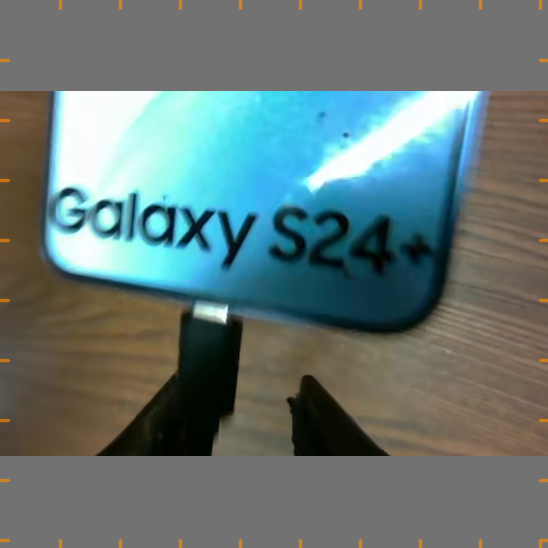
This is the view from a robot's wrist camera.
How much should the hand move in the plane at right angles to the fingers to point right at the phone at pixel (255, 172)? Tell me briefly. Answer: Just 1 millimetre to the right and 62 millimetres up.
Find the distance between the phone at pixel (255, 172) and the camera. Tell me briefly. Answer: It's 54 millimetres away.
